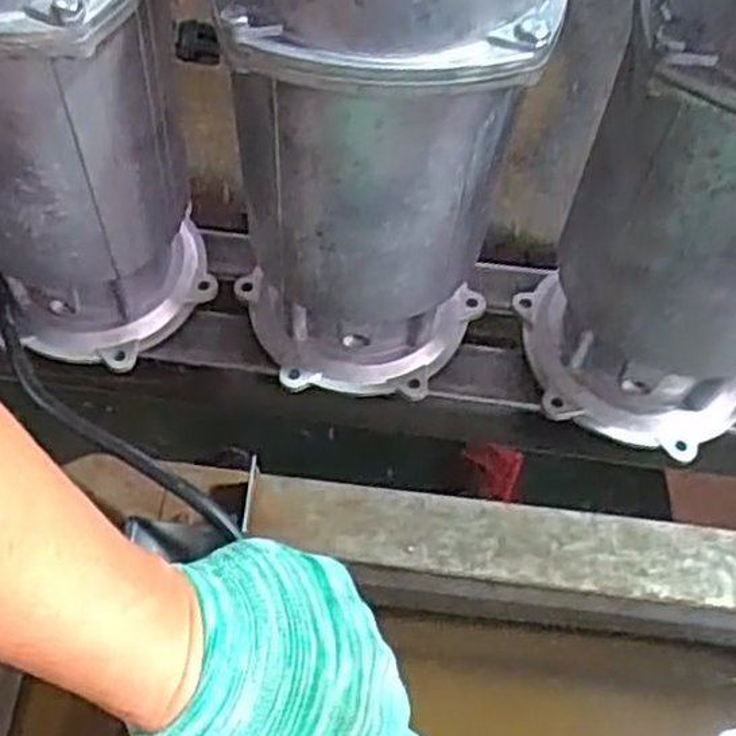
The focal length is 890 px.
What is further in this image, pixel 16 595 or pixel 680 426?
pixel 680 426

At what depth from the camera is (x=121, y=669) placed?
1.005 feet

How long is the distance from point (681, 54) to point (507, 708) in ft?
1.411

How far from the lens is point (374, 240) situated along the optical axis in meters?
0.388

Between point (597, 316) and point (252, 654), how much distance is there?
0.754 ft

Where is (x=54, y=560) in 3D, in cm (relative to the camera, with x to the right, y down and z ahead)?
(-9.9, 6.0, 27.5)

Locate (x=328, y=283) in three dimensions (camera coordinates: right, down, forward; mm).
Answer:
(-20, -41, 425)

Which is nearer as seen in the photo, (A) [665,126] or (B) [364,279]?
(A) [665,126]

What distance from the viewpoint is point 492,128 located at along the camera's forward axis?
0.353 metres

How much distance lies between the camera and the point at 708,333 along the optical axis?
412mm

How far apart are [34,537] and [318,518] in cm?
21.9

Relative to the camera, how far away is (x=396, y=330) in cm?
48.7

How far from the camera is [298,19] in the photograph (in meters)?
0.301

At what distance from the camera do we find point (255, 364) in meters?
0.512

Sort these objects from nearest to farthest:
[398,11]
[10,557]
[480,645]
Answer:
1. [10,557]
2. [398,11]
3. [480,645]

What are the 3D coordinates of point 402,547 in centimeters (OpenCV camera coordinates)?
(1.6, 9.2, 46.7)

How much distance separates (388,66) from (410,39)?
0.012 meters

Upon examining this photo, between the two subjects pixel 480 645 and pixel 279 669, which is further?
pixel 480 645

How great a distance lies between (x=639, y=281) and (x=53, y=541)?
0.887 ft

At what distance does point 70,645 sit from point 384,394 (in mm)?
249

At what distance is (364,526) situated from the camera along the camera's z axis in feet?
1.544

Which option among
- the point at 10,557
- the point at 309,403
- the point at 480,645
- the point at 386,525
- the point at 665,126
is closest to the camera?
the point at 10,557

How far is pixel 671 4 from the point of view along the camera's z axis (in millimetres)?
318
